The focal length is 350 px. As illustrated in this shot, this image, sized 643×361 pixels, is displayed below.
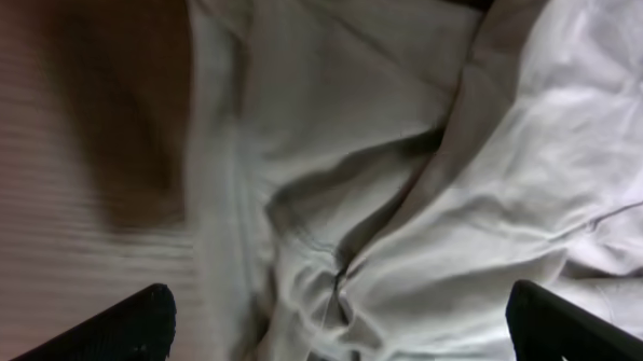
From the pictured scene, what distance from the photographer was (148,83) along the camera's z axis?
0.104 meters

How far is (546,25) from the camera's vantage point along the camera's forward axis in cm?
10.1

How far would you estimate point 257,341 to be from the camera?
14.1 centimetres

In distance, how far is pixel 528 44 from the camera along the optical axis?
101 millimetres

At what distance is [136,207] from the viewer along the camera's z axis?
0.117 metres

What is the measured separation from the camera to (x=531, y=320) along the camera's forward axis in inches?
3.19

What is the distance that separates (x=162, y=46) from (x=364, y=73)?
0.194ft

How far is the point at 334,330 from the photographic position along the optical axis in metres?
0.126

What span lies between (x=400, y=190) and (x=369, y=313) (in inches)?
1.79

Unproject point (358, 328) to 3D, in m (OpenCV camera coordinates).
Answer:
(0.013, 0.053, 0.125)

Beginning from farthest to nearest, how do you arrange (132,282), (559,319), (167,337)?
(132,282) → (167,337) → (559,319)

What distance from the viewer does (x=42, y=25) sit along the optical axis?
3.66 inches

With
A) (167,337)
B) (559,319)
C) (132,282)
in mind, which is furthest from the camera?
(132,282)

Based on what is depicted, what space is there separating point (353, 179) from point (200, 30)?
6.3 cm

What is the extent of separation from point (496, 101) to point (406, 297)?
0.073 metres

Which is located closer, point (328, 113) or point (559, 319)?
point (559, 319)

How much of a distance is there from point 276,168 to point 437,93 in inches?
2.25

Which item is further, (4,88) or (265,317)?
(265,317)

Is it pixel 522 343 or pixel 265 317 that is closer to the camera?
pixel 522 343

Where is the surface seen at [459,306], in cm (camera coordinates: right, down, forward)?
(5.1, 4.6, 12.7)

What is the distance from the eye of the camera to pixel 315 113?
108 mm

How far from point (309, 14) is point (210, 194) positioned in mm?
65

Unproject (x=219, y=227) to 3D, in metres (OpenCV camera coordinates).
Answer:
(-0.035, 0.016, 0.123)
